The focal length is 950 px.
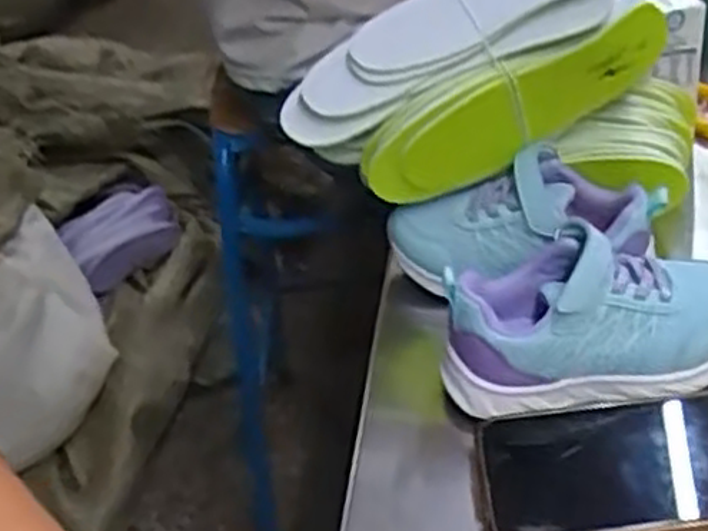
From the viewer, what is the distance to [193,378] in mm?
1539

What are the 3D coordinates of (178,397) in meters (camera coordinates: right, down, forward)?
(-0.253, 0.192, 1.444)

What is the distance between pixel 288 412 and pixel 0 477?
4.158ft

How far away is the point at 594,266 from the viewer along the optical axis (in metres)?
0.451

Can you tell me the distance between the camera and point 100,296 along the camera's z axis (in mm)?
1522

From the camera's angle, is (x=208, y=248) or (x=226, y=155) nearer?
(x=226, y=155)

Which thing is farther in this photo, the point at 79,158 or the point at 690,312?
the point at 79,158

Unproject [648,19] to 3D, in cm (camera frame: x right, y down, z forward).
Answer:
(15.8, -13.3, 49.3)

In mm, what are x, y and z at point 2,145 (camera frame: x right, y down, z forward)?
(-471, -164, 1359)

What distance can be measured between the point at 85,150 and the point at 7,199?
28.4 centimetres

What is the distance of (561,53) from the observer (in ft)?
1.685

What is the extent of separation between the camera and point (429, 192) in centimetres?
54.1

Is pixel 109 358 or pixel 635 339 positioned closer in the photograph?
pixel 635 339

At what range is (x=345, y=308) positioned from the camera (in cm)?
149.2

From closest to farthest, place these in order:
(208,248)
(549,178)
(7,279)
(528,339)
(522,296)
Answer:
(528,339) → (522,296) → (549,178) → (7,279) → (208,248)

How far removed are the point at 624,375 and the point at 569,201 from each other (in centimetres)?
12.4

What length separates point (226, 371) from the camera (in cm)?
151.6

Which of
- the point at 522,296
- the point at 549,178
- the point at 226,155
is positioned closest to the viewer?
the point at 522,296

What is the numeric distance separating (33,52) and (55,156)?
22.0 cm

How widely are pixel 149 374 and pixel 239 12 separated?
0.672 m

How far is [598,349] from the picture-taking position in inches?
17.80

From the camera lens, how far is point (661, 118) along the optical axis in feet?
1.878

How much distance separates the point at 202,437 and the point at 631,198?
42.21 inches
